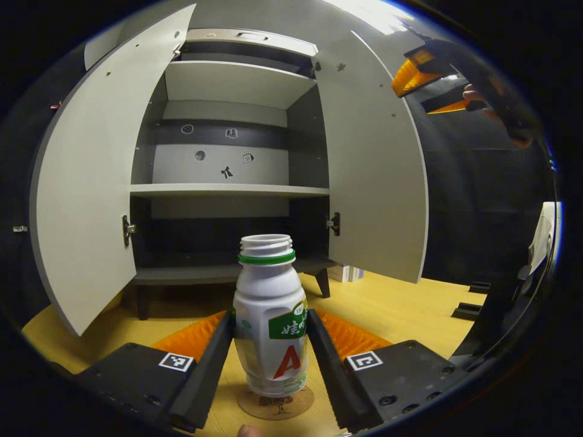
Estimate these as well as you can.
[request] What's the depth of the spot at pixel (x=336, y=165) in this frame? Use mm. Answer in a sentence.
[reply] Seen from the camera, the spot at pixel (x=336, y=165) lies at a depth of 463 millimeters.
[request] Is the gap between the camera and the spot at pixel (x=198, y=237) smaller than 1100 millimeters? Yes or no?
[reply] Yes
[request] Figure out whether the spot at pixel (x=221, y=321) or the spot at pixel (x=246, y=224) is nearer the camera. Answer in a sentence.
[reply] Of the spot at pixel (x=221, y=321) and the spot at pixel (x=246, y=224), the one nearer the lens is the spot at pixel (x=221, y=321).
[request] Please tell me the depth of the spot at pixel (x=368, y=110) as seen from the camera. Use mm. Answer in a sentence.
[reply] In camera coordinates, the spot at pixel (x=368, y=110) has a depth of 343 millimeters.
